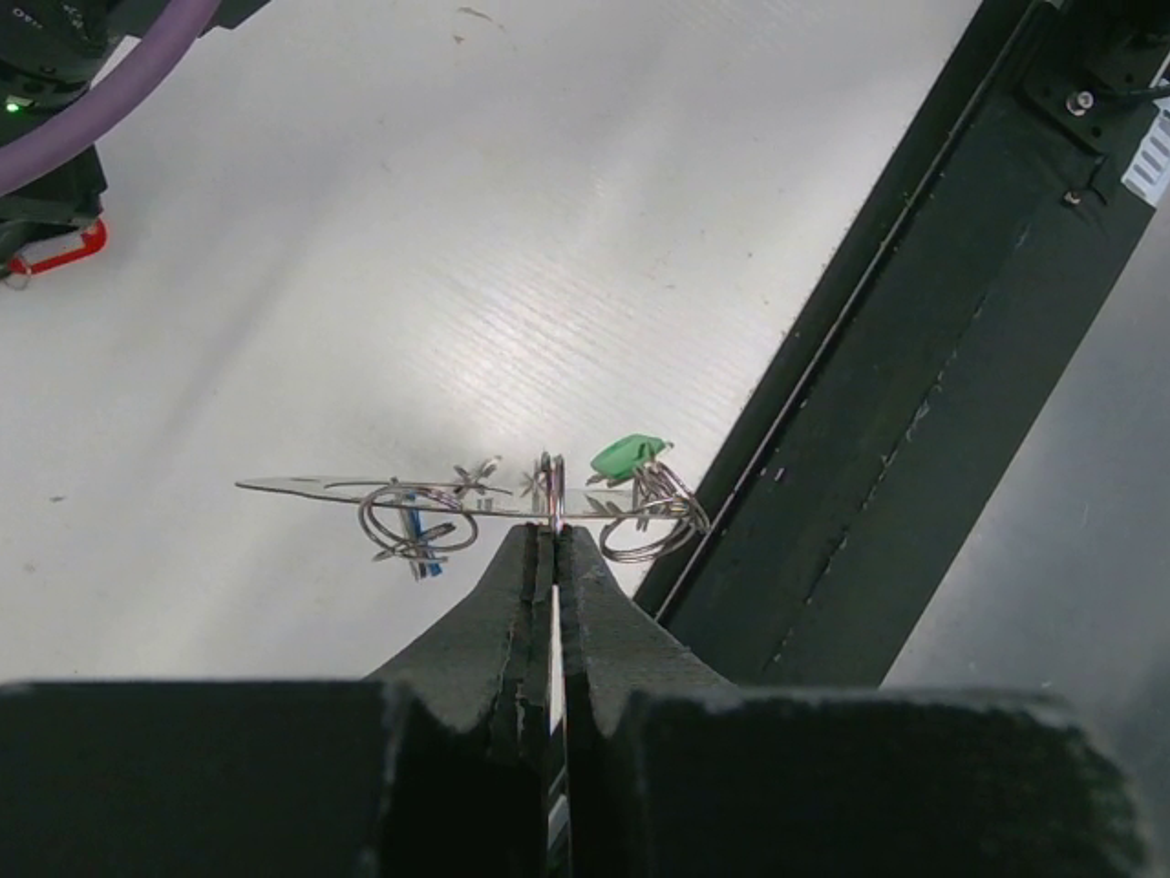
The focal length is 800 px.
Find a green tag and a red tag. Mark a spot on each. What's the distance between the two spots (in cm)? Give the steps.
Green tag: at (638, 443), depth: about 42.2 cm
Red tag: at (57, 251), depth: about 37.7 cm
Gap in the image plane: about 29.7 cm
Depth gap = 42.2 - 37.7 = 4.5 cm
Distance = sqrt(gap in the image plane^2 + depth gap^2) = sqrt(29.7^2 + 4.5^2) = 30.0 cm
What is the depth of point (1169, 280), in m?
0.480
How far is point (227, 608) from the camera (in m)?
0.393
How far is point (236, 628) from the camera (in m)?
0.394
